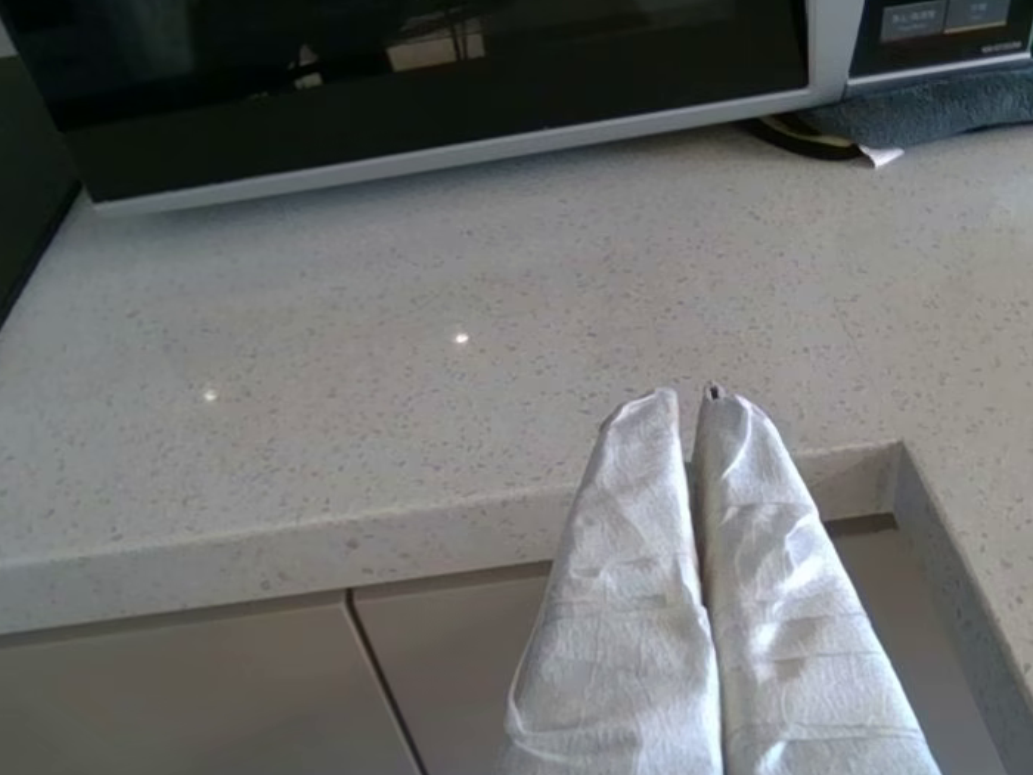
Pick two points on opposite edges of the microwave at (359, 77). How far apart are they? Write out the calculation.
Real size ≈ 41.9 cm
Opposite edges: (33, 77), (918, 77)
Size in pixels = 918 - 33 = 885 px
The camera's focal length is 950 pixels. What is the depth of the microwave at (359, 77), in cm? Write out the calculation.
Depth = focal length × real size / size in pixels = 950 × 41.9 / 885 = 45.0 cm
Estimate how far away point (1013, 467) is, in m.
0.319
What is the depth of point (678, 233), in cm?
44.2
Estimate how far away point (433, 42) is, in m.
0.432
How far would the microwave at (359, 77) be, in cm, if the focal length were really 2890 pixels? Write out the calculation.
Depth = focal length × real size / size in pixels = 2890 × 41.9 / 885 = 136.8 cm
